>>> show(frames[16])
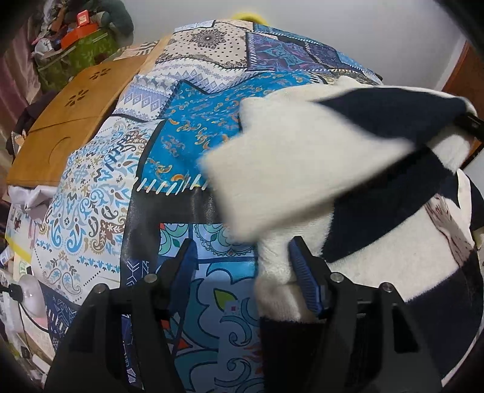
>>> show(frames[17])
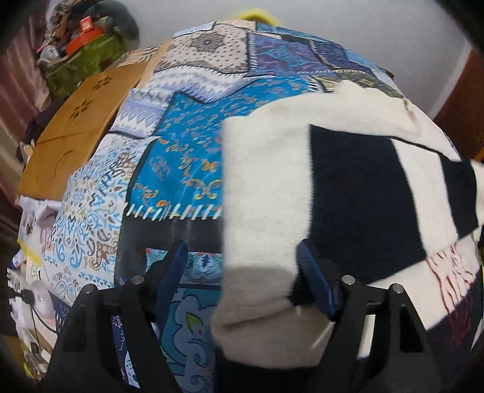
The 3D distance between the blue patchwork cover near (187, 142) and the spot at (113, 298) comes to 18.2 centimeters.
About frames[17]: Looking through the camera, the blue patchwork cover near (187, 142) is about 20.6 centimeters away.
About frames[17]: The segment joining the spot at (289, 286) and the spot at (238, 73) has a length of 42.1 centimeters.
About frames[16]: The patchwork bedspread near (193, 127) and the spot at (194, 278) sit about 16.2 centimeters from each other.
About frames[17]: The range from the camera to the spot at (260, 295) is 9.9 centimeters.
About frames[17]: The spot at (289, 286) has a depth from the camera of 10.1 centimeters.
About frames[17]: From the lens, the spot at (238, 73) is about 35.8 centimeters away.
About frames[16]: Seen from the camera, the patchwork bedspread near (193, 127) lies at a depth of 20.1 centimeters.
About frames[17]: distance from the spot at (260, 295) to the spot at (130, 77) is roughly 59.5 centimeters
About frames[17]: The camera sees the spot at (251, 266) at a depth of 11.1 centimeters.
